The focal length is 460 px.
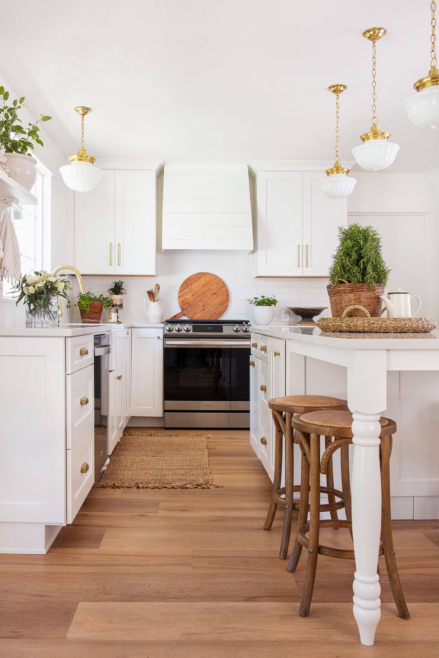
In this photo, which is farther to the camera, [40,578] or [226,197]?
[226,197]

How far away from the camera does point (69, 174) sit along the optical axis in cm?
303

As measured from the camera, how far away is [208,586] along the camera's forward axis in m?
1.58

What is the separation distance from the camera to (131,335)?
4.00m

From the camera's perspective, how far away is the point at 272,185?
4270 mm

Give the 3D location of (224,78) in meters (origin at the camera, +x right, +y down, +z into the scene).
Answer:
(0.03, -1.52, 2.77)

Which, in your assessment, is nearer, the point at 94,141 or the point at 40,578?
the point at 40,578

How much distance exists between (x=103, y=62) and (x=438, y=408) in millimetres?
2590

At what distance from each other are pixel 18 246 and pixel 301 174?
2.84 meters

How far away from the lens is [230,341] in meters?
3.98

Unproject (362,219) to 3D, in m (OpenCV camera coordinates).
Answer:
(1.49, -1.14, 4.74)

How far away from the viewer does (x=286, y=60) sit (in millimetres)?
2592

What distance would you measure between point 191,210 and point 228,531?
301 cm

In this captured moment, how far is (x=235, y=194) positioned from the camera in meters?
4.26

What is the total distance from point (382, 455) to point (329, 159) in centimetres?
350

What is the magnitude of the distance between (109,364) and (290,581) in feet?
5.48

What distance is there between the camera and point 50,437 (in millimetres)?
1777

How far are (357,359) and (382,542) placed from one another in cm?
65

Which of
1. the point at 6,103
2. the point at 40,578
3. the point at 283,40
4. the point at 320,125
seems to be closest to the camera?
the point at 40,578

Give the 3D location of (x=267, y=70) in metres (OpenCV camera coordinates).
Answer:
(0.28, -1.53, 2.70)

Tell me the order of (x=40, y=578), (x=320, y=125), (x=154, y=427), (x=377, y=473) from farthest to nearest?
1. (x=154, y=427)
2. (x=320, y=125)
3. (x=40, y=578)
4. (x=377, y=473)

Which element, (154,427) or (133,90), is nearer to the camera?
(133,90)

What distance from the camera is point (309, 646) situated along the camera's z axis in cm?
127
